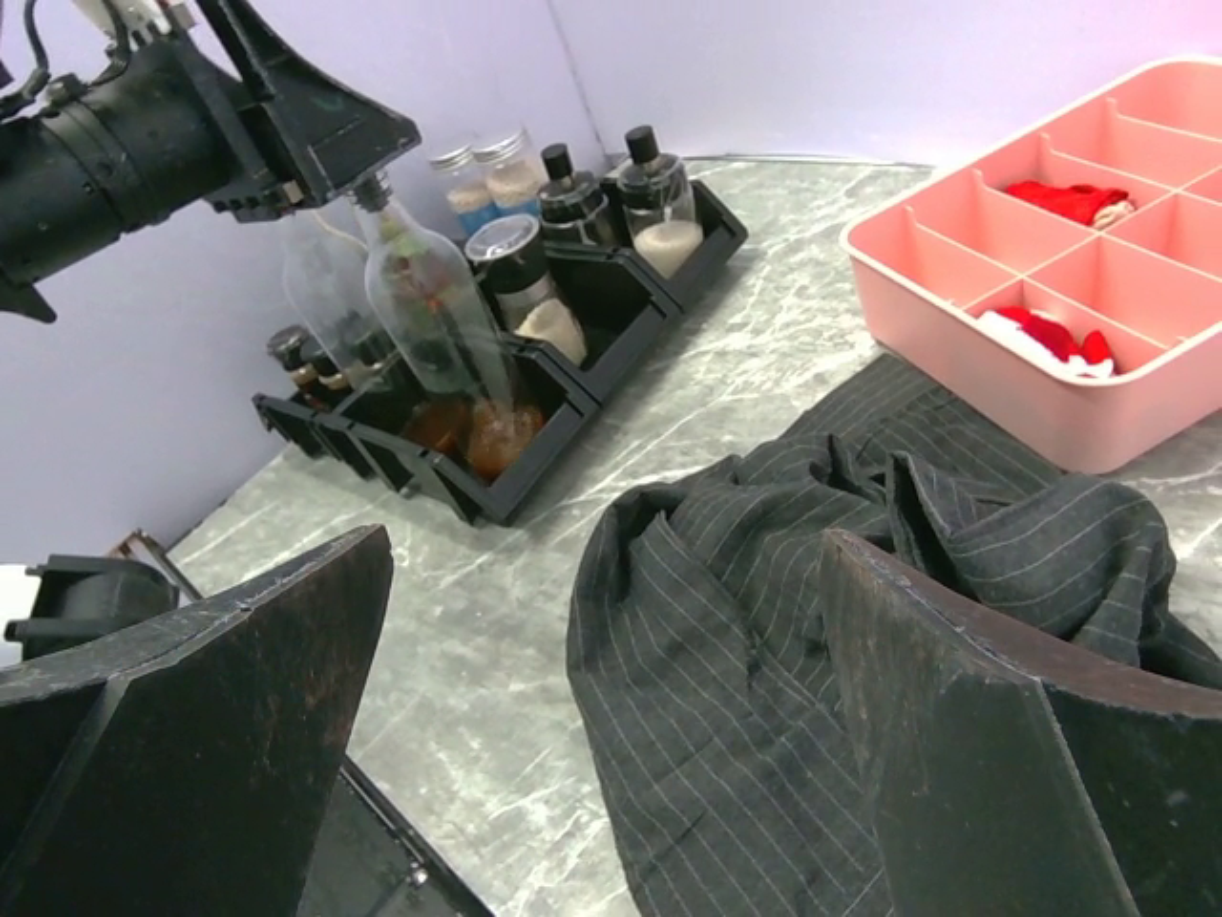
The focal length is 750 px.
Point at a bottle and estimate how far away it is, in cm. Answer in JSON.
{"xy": [655, 190], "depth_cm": 63.1}
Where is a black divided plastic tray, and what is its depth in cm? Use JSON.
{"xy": [621, 300], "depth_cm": 64.9}
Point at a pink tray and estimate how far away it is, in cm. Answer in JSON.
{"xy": [957, 249], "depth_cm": 50.8}
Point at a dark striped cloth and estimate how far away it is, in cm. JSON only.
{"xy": [701, 677], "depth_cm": 38.0}
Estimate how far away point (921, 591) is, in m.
0.106
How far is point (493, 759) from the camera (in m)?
0.429
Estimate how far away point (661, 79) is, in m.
0.879
